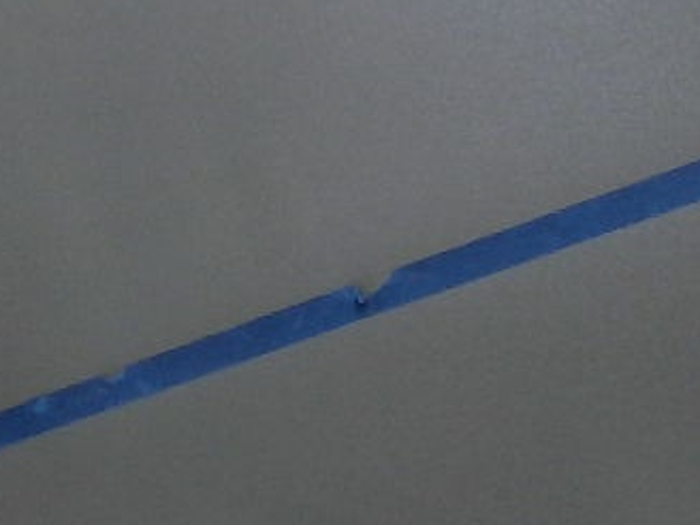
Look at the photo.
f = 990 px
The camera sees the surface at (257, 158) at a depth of 0.279 metres.
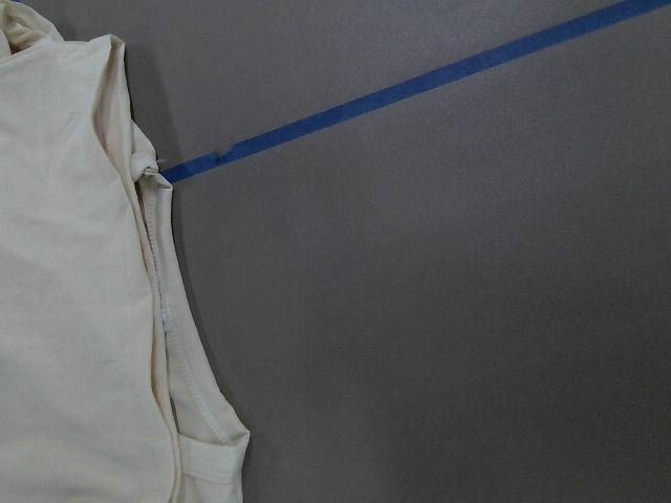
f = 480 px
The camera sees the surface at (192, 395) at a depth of 0.270 metres.
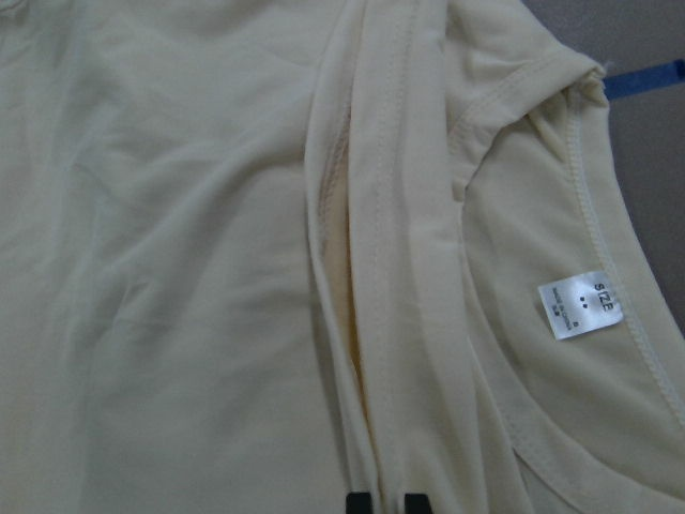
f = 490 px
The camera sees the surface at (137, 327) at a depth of 0.222 metres.
